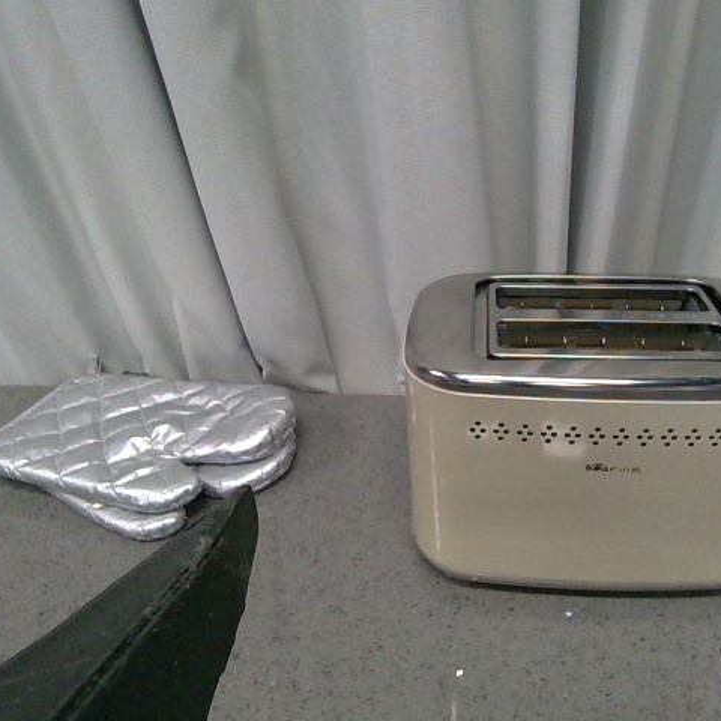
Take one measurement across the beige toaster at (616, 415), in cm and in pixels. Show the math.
True size ≈ 21.7 cm
Edge pixels: (613, 589), (619, 277)
Size in the image = √((619 − 613)² + (589 − 277)²) = 312 px
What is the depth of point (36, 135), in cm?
52.8
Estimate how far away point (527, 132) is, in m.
0.512
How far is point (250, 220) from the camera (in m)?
0.529
